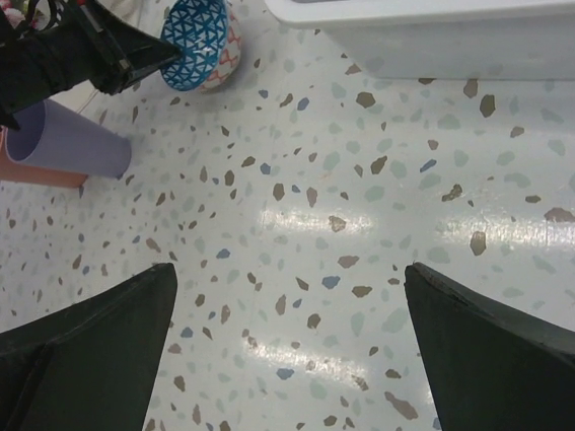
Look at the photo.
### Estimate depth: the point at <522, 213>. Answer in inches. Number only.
12

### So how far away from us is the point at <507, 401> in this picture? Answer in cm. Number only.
8

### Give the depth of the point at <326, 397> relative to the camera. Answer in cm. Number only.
37

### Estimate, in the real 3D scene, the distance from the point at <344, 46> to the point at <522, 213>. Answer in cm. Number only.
20

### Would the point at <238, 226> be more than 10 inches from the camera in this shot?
Yes

